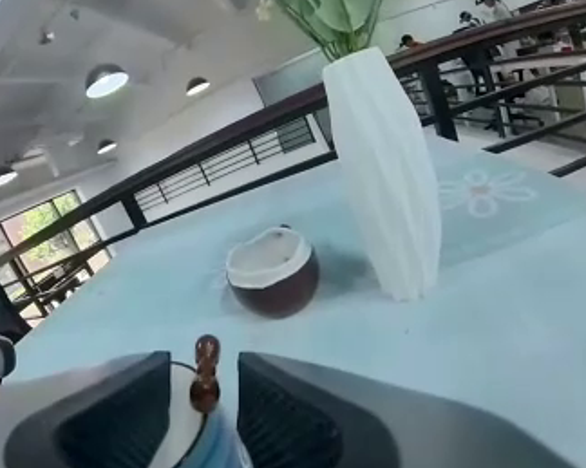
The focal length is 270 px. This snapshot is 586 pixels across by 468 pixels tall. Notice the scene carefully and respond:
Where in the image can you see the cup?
(207, 463)

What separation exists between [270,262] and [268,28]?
19.441 ft

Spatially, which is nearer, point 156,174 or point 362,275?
point 362,275

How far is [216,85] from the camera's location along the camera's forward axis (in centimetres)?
518.9

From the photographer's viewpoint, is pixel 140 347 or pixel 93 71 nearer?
pixel 140 347

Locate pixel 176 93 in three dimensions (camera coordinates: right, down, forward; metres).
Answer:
(-2.378, -3.107, 5.087)

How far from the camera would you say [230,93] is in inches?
208.81

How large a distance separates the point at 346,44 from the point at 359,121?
5.7cm

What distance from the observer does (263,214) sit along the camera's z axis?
63.4 cm

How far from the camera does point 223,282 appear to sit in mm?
403

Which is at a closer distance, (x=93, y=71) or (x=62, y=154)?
(x=93, y=71)

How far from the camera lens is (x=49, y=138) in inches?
144.26

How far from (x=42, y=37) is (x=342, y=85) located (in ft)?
11.791

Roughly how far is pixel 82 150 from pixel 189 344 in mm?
6282

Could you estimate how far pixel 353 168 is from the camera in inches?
8.87

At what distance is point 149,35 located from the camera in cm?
338.9

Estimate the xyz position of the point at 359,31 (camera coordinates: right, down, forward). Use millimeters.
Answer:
(55, -139, 172)

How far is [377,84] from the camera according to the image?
184mm
